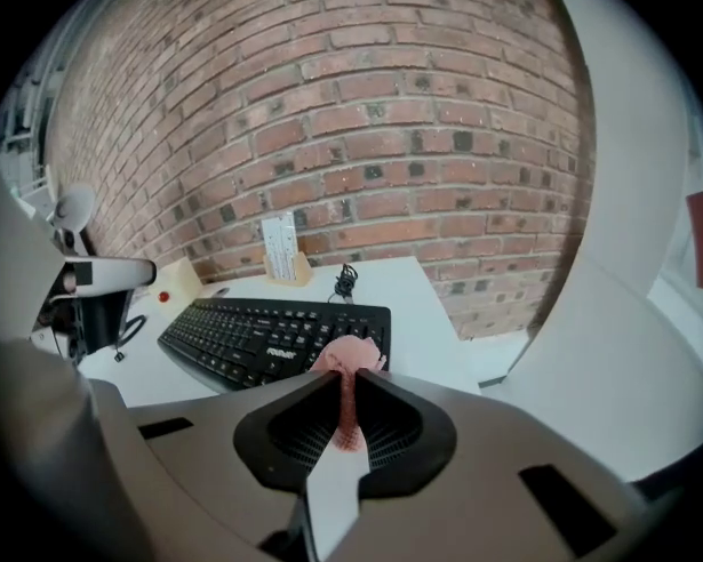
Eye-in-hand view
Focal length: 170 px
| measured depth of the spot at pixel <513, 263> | 378 mm |
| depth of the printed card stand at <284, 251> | 334 mm |
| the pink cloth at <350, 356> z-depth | 91 mm |
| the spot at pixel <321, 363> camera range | 91 mm |
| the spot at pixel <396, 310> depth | 234 mm |
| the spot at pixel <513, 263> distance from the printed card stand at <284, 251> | 597 mm |
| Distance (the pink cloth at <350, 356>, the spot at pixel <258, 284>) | 361 mm |
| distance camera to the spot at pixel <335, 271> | 363 mm |
